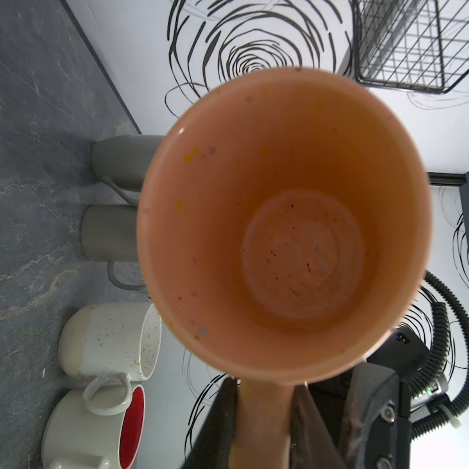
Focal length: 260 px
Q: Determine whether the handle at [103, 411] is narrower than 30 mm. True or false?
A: False.
